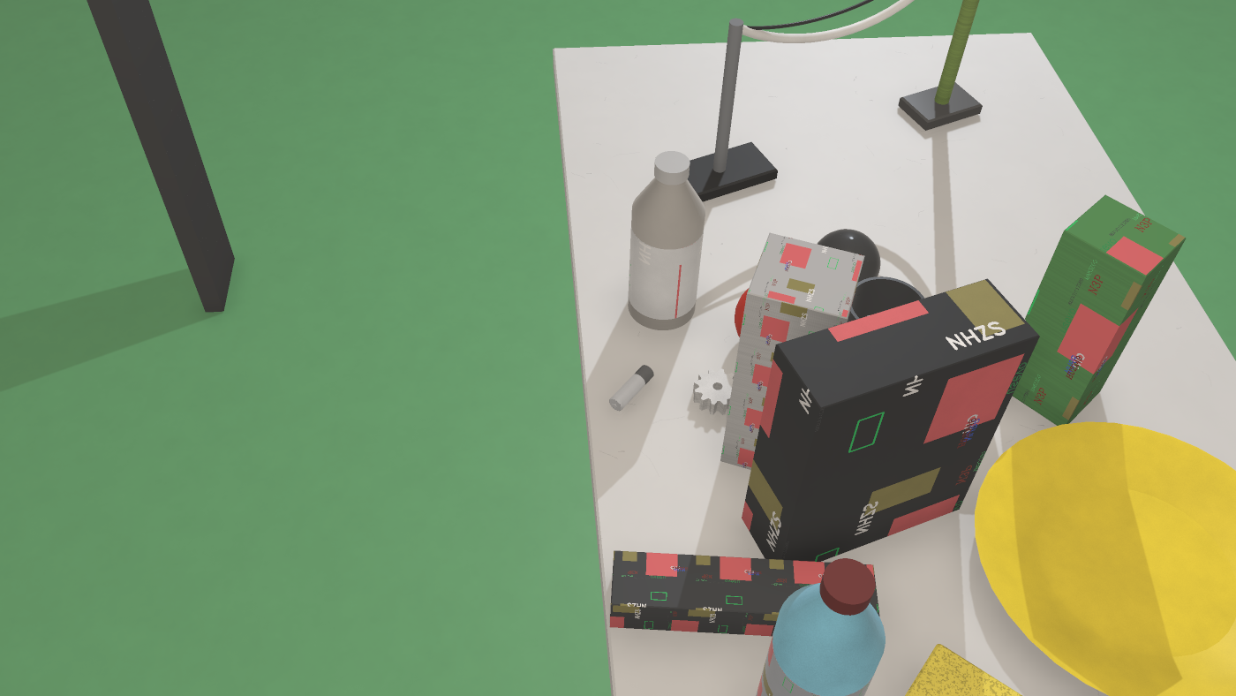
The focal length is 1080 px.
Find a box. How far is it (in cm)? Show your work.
Position in the image: (706, 592)
Edges: (717, 632), (721, 556)
Apparent size = √((721 − 717)² + (632 − 556)²) = 76 px
Actual size ≈ 5.6 cm
Distance = focal length × actual size / apparent size = 1080 × 5.6 / 76 = 79.6 cm
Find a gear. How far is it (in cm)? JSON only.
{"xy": [713, 390], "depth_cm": 96.3}
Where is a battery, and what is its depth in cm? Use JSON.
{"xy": [631, 388], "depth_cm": 96.5}
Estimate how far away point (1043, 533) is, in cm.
88.4
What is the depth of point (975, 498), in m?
0.911
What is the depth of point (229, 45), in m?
2.890
